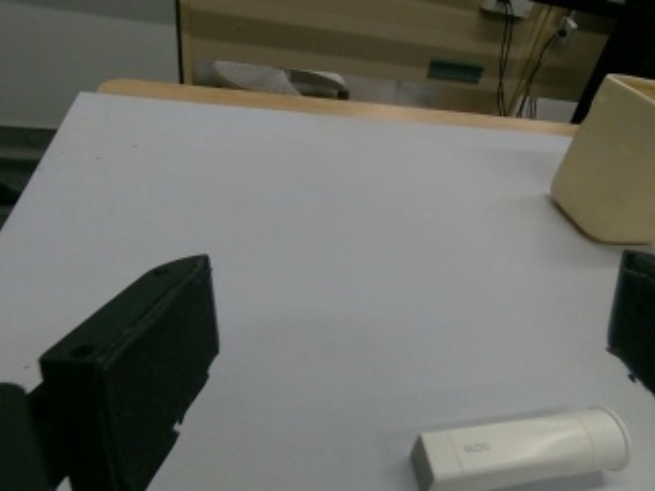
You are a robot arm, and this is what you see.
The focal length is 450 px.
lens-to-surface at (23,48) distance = 121.8 cm
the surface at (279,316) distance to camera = 23.2 cm
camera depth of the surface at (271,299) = 24.1 cm
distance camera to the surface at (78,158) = 32.0 cm
